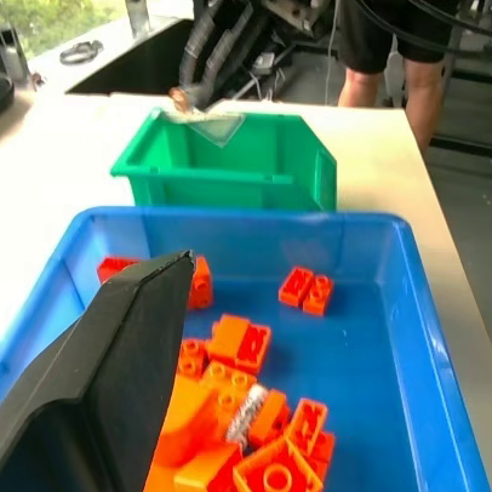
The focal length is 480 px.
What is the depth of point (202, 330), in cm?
31.1
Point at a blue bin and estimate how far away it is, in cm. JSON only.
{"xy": [372, 358], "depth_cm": 30.4}
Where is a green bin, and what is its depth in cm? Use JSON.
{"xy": [270, 162], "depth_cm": 45.0}
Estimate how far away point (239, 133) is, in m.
0.437
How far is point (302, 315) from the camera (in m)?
0.327
